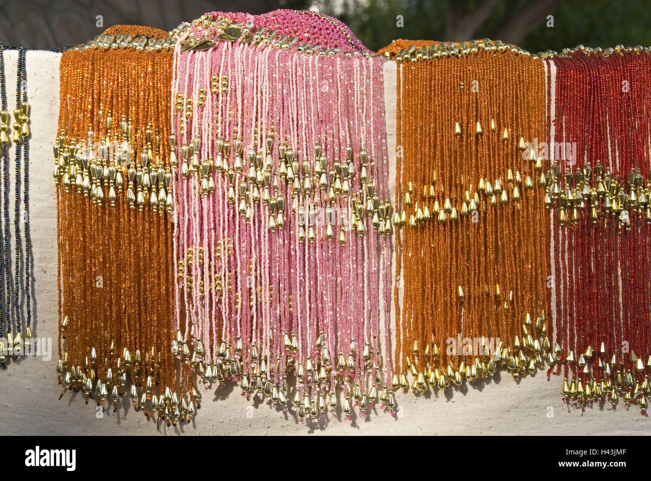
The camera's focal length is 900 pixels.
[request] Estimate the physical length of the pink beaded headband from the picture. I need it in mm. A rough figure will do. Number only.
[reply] 360
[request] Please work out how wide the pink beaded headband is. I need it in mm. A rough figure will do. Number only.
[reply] 192
